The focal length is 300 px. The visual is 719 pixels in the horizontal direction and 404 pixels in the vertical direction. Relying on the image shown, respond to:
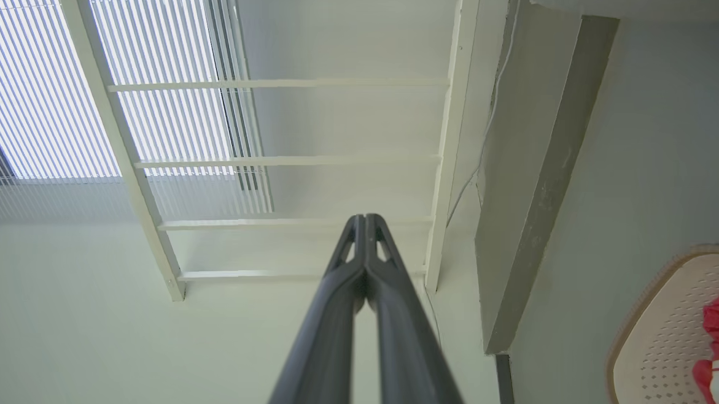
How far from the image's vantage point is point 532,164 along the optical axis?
69.1 centimetres

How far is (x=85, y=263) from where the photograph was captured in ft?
3.316

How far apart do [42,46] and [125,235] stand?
660mm

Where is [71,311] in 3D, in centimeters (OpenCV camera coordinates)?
(-96.5, 36.9, 95.5)

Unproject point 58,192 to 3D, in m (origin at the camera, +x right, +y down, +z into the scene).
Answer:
(-1.143, -0.035, 1.081)

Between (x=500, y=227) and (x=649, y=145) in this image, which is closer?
(x=649, y=145)

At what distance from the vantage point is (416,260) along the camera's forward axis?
1.009m

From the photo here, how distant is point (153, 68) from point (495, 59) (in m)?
0.955

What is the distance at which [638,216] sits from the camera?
50.2 centimetres

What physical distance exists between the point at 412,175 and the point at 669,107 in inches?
27.23

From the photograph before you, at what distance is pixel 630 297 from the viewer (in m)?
0.519

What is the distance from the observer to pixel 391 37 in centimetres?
88.0

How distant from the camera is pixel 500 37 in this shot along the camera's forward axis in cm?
83.9

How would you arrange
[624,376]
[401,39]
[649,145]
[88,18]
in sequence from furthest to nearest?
[401,39]
[88,18]
[649,145]
[624,376]

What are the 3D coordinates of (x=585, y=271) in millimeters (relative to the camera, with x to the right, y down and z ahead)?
(480, 149, 630)

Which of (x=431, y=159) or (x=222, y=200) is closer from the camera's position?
(x=431, y=159)

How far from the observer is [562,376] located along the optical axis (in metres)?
0.704

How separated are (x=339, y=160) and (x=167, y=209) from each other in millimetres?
707

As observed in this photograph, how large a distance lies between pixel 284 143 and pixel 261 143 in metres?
0.108

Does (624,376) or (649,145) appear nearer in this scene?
(624,376)

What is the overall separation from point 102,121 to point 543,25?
1.044 meters

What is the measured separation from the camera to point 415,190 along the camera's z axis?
1.090 meters

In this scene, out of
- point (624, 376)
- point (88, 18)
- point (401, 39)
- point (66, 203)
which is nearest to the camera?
point (624, 376)
